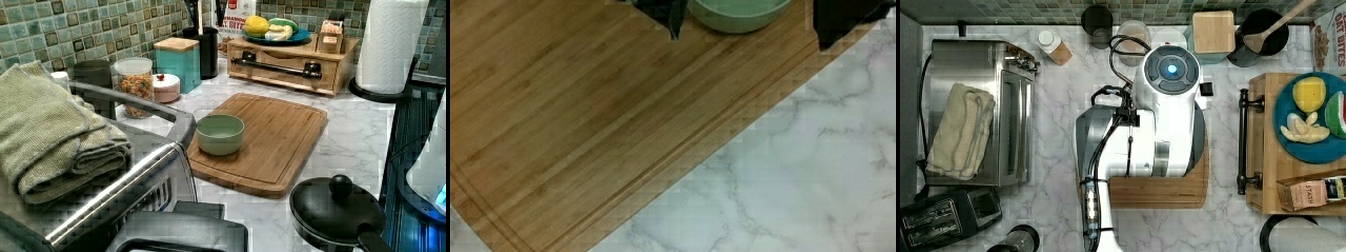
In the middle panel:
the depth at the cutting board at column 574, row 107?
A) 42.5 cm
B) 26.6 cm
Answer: A
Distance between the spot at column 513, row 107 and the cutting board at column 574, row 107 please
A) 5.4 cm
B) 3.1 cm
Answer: A
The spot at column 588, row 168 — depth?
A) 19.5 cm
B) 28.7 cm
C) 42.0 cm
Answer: C
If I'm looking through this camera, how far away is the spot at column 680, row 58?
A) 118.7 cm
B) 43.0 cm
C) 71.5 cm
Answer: B
